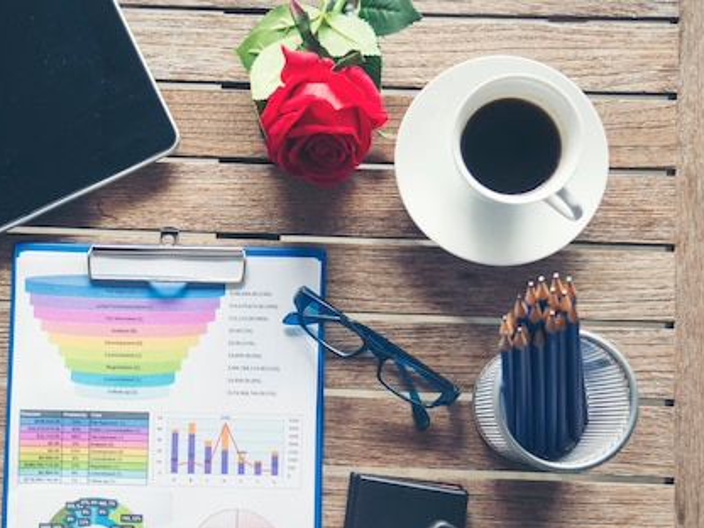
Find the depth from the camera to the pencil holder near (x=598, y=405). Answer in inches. Estimated at 36.3 in.
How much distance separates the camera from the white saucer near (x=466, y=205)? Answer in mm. Close to 953 mm.
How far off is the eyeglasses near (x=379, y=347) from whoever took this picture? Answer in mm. Estimated at 969 mm.
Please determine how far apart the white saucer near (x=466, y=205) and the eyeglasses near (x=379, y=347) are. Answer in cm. Roughly 11.2 cm in a straight line.
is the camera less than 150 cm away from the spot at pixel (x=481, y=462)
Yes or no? Yes.
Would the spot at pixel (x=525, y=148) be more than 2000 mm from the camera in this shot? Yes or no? No.
